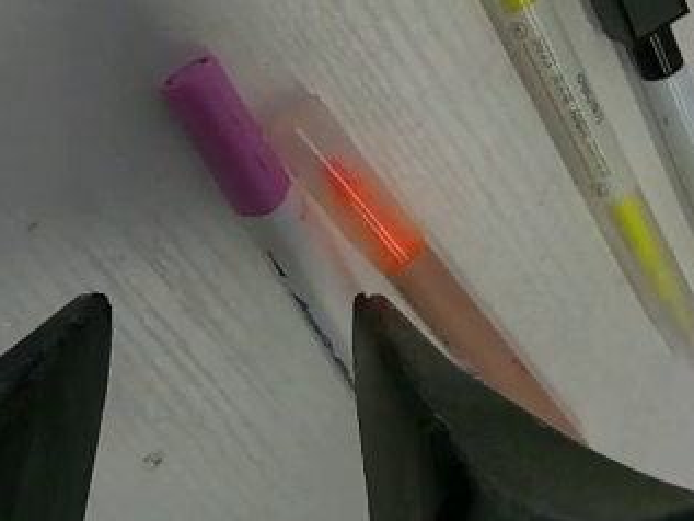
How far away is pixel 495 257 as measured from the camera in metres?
0.19

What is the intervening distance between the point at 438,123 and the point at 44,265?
0.08 m

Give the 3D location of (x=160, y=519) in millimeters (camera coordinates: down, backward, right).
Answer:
(59, -199, -43)

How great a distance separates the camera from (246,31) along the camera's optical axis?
0.515 feet

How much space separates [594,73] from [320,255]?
0.224 ft

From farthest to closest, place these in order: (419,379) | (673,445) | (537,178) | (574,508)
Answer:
(673,445) > (537,178) > (419,379) > (574,508)

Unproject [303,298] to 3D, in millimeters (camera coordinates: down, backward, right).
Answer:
(8, -184, -10)

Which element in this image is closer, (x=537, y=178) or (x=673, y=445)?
(x=537, y=178)

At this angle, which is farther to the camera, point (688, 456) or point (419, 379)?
point (688, 456)

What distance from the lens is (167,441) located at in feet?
0.63

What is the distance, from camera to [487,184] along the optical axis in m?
0.18

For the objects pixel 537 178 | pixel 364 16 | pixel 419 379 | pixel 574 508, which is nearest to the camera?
pixel 574 508

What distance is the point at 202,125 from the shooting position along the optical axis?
157 millimetres

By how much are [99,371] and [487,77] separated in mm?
94

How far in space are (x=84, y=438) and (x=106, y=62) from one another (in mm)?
68

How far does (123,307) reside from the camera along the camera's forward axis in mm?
175

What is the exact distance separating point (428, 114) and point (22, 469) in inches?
4.22

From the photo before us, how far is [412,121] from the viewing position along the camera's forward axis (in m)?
0.17

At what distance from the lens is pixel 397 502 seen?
4.20 inches

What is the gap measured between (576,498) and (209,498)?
0.14 meters

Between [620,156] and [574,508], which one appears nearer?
[574,508]

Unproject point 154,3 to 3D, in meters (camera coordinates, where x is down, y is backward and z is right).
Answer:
(-0.047, -0.151, -0.035)

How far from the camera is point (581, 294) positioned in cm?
19.9
